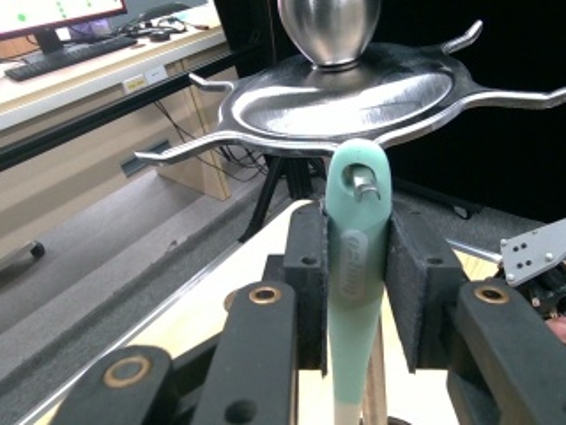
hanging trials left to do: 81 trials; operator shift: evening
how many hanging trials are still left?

there are 81 trials left to do.

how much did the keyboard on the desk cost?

can't tell from the photo

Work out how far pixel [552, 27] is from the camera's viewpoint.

1.000 meters

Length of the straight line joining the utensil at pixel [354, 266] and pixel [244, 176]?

2.017 meters

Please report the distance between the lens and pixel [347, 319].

0.124 meters

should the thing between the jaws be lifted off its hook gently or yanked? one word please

gently

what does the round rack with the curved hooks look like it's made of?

shiny metal, maybe steel

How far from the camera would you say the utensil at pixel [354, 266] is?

0.105 meters

